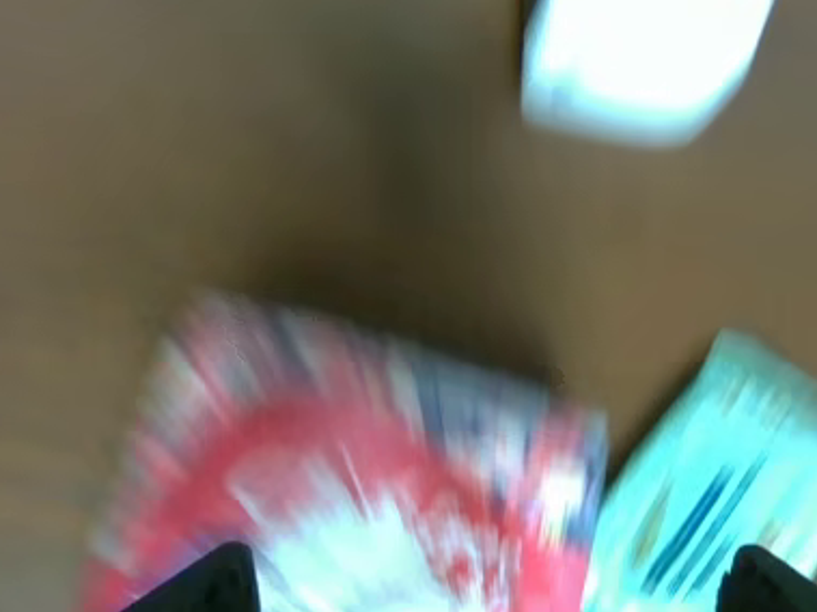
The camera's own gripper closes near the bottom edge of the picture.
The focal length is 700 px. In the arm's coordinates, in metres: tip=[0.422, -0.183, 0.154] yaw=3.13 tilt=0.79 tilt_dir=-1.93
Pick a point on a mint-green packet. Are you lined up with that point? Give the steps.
Mint-green packet: at (766, 464)
Going straight down, the gripper lands at: (356, 558)
Error right in the image ~ 0.151 m
Error up in the image ~ 0.034 m
Image right, in the arm's axes = (cos(yaw), sin(yaw)) = (cos(3.13), sin(3.13)) = (-1.000, 0.012)
Image up, in the arm's axes = (-sin(yaw), cos(yaw)) = (-0.012, -1.000)
Move = error right * image right + error up * image up = 0.151 * (-1.000, 0.012) + 0.034 * (-0.012, -1.000) = (-0.151, -0.032) m
Target = tip + move = (0.422, -0.183) + (-0.151, -0.032) = (0.271, -0.215) m
Length of the move = sqrt((-0.151)**2 + (-0.032)**2) = 0.154 m
Lined up (within 0.02 m)? 0.154 >= 0.02, so no
